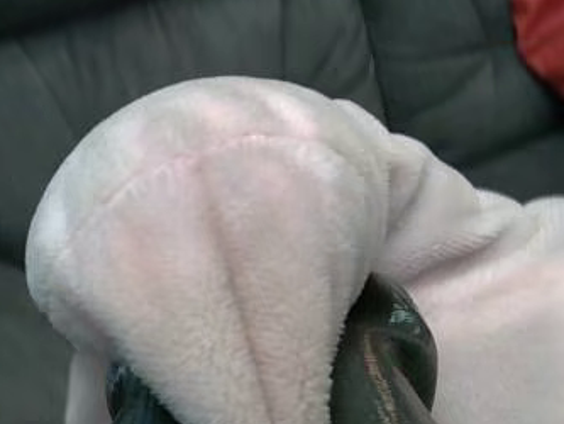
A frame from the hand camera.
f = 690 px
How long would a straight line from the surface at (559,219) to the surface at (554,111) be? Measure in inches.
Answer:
Approximately 33.6 in.
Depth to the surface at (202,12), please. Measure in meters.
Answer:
Estimated at 0.799 m.
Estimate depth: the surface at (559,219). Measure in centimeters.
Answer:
Approximately 12.6 cm.
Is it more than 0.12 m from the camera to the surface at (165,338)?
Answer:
No
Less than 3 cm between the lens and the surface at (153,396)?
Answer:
No
